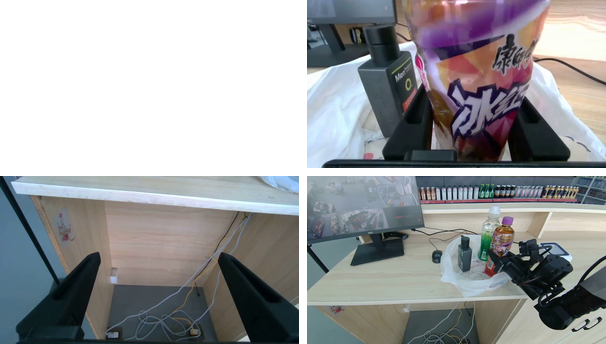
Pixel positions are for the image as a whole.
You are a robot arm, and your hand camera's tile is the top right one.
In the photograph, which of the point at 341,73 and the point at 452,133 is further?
the point at 341,73

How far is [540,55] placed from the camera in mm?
393

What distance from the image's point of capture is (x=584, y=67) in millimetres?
311

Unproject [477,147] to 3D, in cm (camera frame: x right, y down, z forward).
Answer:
(1.2, 3.4, 8.0)

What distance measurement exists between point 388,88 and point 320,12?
0.409 m

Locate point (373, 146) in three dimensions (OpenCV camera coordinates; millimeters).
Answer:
(-94, 72, 174)

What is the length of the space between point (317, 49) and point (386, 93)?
51.5cm

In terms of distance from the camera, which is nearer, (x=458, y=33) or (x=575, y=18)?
(x=458, y=33)

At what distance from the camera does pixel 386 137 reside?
183mm

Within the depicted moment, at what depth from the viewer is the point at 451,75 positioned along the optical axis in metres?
0.059

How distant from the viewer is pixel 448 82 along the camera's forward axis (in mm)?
61

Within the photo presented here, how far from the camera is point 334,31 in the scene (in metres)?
0.454

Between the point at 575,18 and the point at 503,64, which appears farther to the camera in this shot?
the point at 575,18

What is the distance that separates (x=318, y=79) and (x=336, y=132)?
0.210 ft

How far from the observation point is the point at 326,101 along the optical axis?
17.9 centimetres

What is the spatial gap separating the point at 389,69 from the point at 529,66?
0.132m

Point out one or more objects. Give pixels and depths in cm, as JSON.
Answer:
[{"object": "tea bottle", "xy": [480, 70], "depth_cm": 5.5}, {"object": "dark bottle", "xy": [386, 79], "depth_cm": 15.2}]

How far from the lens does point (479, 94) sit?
61 mm
